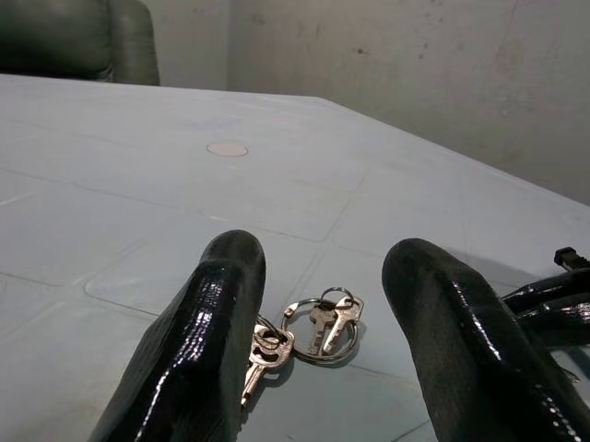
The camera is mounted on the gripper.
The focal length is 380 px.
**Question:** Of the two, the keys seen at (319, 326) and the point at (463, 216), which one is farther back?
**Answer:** The point at (463, 216).

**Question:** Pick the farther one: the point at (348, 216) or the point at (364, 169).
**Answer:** The point at (364, 169).

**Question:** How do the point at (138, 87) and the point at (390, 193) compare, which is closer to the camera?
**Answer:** The point at (390, 193).

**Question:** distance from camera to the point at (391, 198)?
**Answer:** About 15.4 in.

